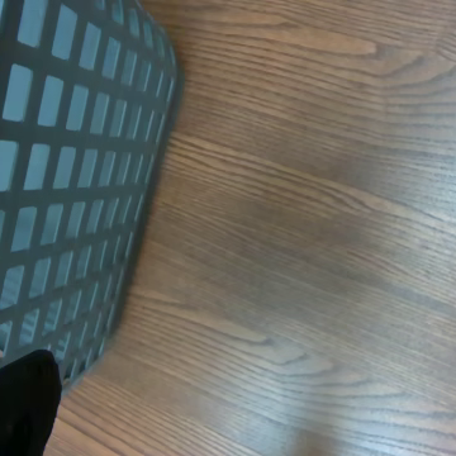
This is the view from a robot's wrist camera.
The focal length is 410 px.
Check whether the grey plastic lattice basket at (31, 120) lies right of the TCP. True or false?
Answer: false
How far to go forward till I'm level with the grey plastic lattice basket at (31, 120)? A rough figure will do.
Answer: 139 mm
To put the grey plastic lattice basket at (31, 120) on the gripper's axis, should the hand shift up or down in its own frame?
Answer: up
